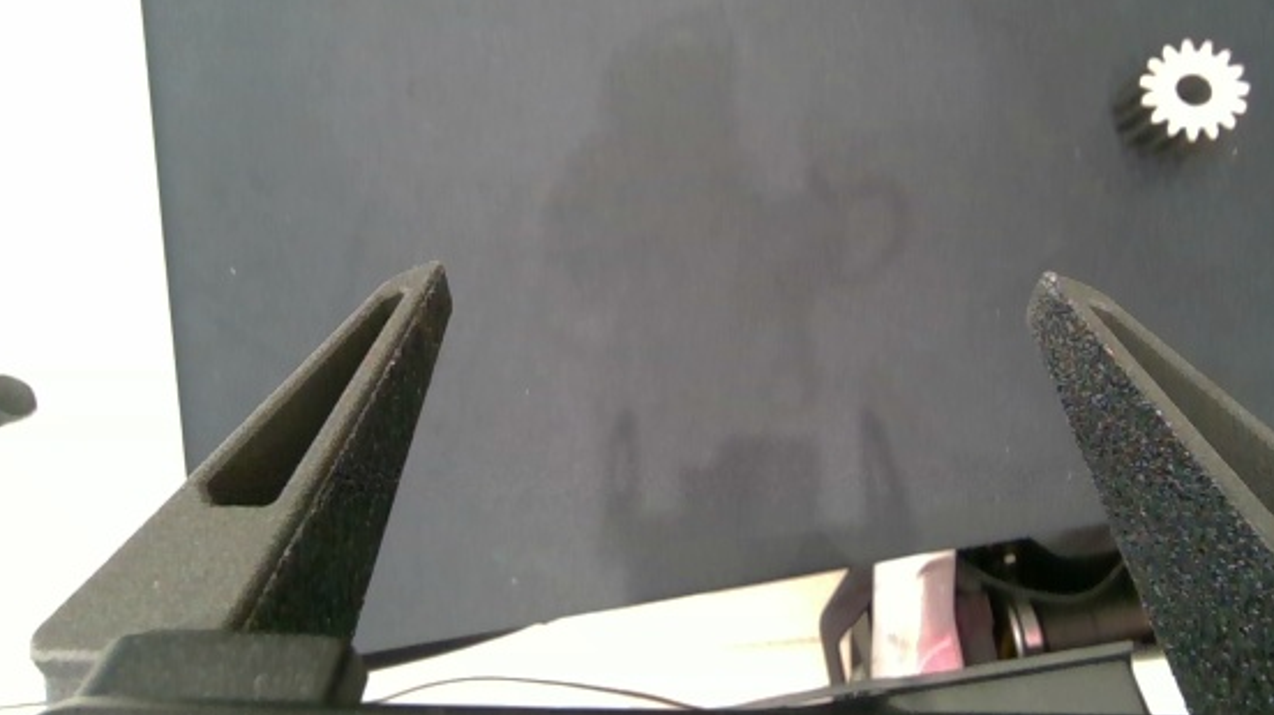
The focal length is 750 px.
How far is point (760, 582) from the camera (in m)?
0.33
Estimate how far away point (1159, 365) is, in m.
0.10
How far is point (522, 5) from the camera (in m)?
0.37
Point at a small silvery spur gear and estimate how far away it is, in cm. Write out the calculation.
Position in the image: (1182, 102)
Endpoints: (1146, 72), (1222, 128)
Size in the image = √((1222 − 1146)² + (128 − 72)²) = 94 px
Real size ≈ 3.8 cm
Distance from the camera = focal length × real size / size in the image = 750 × 3.8 / 94 = 30.3 cm
